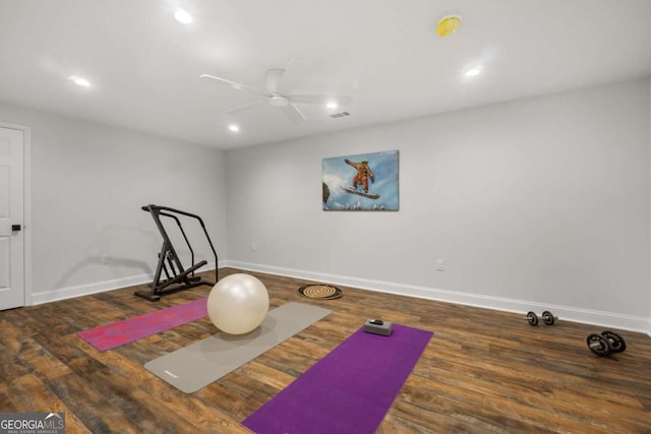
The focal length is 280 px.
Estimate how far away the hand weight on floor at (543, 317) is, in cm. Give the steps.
Endpoints: (524, 318), (557, 318)
Actual span: about 33.4 cm
Span in pixels = 557 - 524 = 33 px
Depth = focal length * actual span / span in pixels = 280 * 33.4 / 33 = 283.4 cm
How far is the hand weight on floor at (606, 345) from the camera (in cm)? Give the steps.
Endpoints: (587, 347), (624, 339)
Actual span: about 29.8 cm
Span in pixels = sqrt((624 - 587)^2 + (347 - 339)^2) = 38 px
Depth = focal length * actual span / span in pixels = 280 * 29.8 / 38 = 219.6 cm
